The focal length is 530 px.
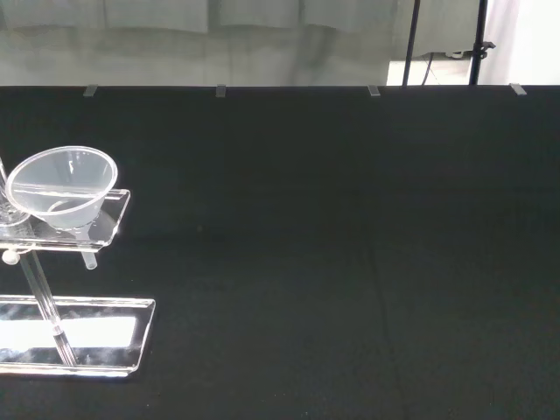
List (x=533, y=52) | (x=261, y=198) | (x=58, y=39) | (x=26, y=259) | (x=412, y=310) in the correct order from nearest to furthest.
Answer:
1. (x=26, y=259)
2. (x=412, y=310)
3. (x=261, y=198)
4. (x=58, y=39)
5. (x=533, y=52)

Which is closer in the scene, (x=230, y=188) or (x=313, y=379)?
(x=313, y=379)

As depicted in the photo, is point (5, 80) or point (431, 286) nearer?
point (431, 286)

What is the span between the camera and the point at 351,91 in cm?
106.3

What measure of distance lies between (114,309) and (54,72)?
0.938 m

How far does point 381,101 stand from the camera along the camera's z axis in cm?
103.2

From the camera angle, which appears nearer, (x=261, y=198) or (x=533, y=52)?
(x=261, y=198)

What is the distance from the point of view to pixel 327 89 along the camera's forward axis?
1.063m

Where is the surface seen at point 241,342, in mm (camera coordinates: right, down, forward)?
(-46, 146, 594)

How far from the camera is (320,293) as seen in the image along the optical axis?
652mm

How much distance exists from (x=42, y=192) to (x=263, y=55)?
3.076ft

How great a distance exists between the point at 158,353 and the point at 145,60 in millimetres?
934

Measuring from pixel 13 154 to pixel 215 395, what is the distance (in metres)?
0.552

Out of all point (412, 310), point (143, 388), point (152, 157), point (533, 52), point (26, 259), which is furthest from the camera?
point (533, 52)

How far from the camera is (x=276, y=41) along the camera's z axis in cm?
130.9

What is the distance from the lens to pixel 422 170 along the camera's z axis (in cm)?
85.9

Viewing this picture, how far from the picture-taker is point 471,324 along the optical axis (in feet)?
2.050

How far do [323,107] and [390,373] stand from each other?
0.575 metres

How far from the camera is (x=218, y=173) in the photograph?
83.6cm

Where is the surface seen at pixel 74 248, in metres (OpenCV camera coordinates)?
(-0.176, 0.032, 0.456)

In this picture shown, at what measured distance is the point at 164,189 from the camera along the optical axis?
31.51 inches

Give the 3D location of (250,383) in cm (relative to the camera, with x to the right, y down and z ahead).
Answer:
(-3.3, 17.9, 55.5)

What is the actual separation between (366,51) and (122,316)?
38.88 inches
